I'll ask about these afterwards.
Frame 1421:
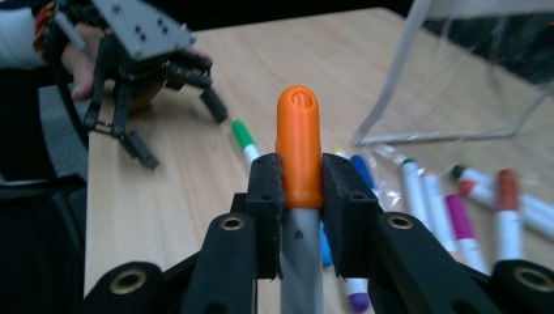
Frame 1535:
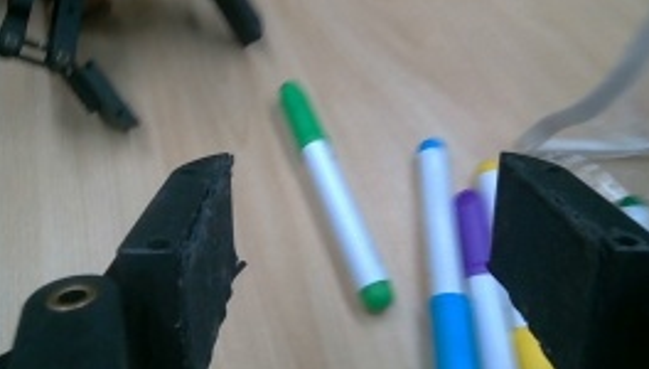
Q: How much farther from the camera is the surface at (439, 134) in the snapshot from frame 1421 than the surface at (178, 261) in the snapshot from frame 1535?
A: 26.2cm.
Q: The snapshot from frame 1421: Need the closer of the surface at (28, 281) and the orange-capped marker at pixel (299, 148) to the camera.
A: The orange-capped marker at pixel (299, 148).
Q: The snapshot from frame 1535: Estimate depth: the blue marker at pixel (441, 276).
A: 23.8cm.
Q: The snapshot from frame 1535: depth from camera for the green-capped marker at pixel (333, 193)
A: 25.6cm.
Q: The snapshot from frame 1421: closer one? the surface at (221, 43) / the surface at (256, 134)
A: The surface at (256, 134).
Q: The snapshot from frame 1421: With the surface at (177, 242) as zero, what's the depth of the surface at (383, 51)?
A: 25.6cm.
